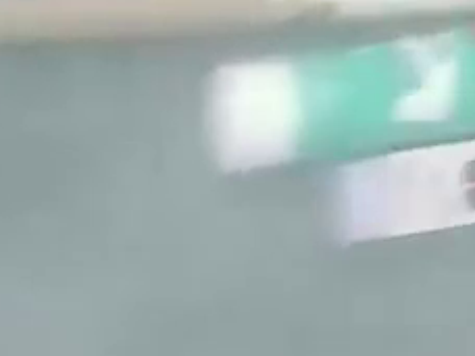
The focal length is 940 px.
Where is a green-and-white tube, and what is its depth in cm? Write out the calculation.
Position in the image: (471, 82)
Edges: (430, 34), (447, 141)
Span in pixels = √((447 - 430)² + (141 - 34)²) = 108 px
True span ≈ 2.1 cm
Distance from the camera = focal length · true span / span in pixels = 940 · 2.1 / 108 = 18.3 cm
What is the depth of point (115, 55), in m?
0.177
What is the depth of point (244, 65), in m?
0.180
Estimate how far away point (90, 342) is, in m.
0.188
